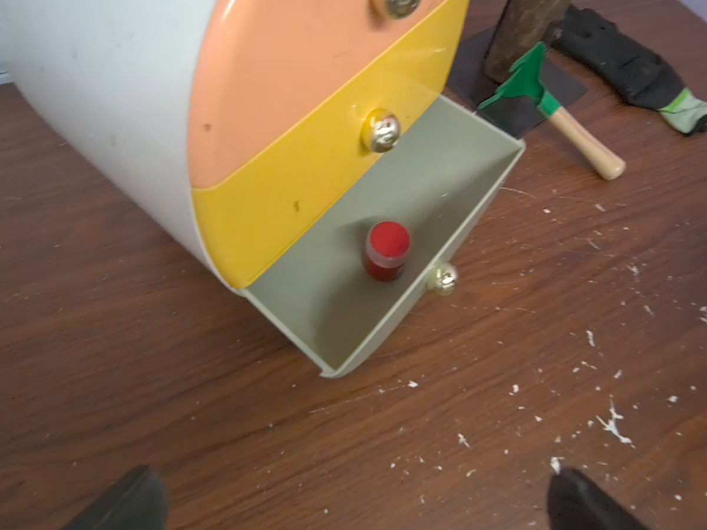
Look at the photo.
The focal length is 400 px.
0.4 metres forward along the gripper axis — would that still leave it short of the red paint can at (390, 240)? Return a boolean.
false
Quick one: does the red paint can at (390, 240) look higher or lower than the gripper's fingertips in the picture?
In the picture, the red paint can at (390, 240) appears higher than the gripper's fingertips.
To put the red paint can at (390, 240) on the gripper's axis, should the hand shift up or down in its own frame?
Shift down.
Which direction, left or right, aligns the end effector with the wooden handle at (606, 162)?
Right, judging by the image.
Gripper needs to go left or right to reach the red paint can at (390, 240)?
right
